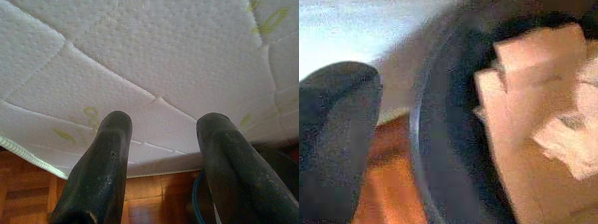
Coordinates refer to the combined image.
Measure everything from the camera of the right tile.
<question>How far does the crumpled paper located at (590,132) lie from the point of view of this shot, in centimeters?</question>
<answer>41.6</answer>
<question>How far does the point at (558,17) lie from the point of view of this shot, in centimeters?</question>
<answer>44.4</answer>
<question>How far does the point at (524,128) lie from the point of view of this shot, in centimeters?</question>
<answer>45.5</answer>
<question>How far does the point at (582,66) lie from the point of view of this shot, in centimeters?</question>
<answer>42.9</answer>
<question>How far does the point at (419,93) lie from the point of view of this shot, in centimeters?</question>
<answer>39.6</answer>
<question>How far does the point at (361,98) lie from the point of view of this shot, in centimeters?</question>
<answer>8.8</answer>
